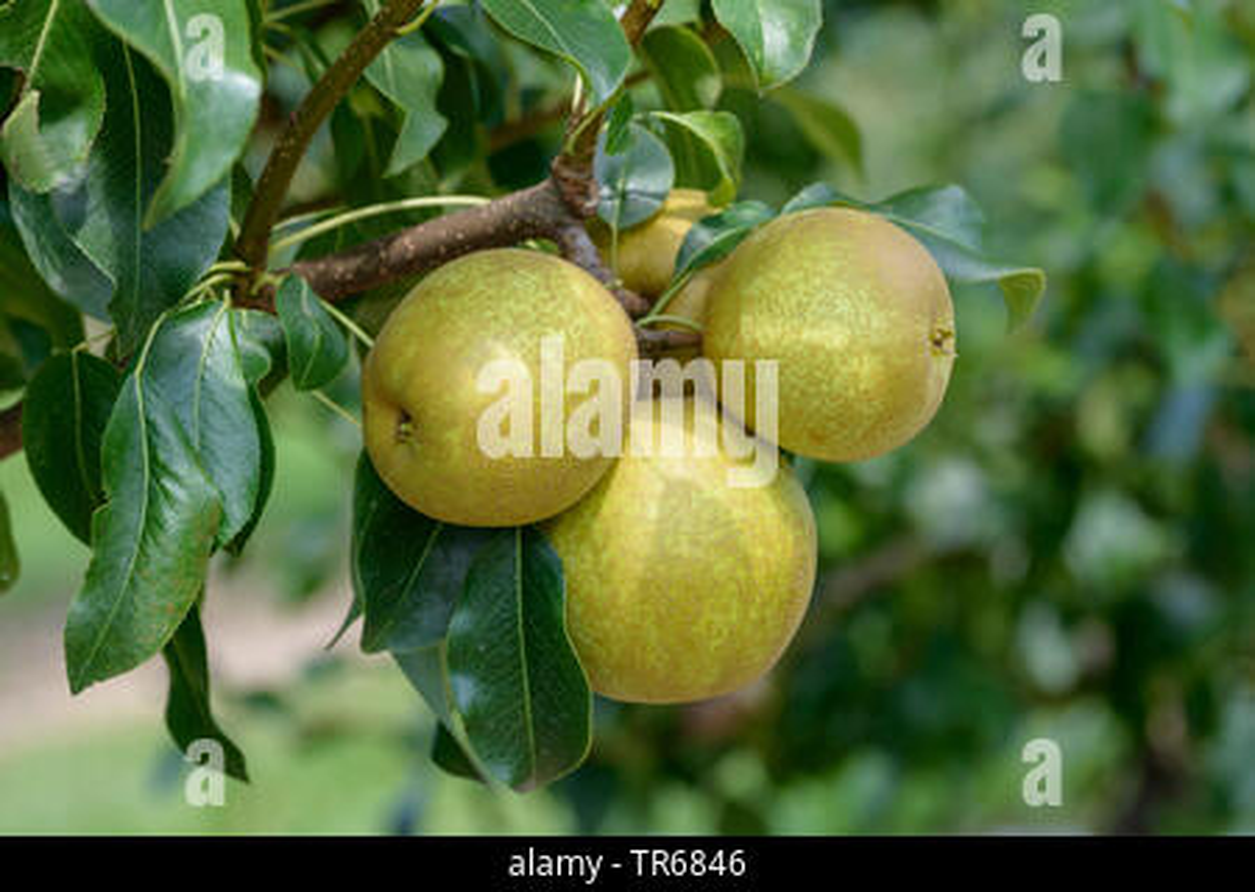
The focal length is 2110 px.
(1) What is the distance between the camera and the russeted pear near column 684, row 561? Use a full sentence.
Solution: Seen from the camera, the russeted pear near column 684, row 561 lies at a depth of 20.2in.
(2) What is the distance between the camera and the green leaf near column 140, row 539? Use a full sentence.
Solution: Seen from the camera, the green leaf near column 140, row 539 lies at a depth of 19.0in.
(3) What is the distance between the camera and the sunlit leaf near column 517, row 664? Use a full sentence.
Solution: Seen from the camera, the sunlit leaf near column 517, row 664 lies at a depth of 20.6in.
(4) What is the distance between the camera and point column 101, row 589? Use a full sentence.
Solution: Seen from the camera, point column 101, row 589 lies at a depth of 18.8in.
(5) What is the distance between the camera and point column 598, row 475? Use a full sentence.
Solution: Seen from the camera, point column 598, row 475 lies at a depth of 20.3in.
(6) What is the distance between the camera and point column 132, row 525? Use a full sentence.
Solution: Seen from the camera, point column 132, row 525 lies at a depth of 19.1in.
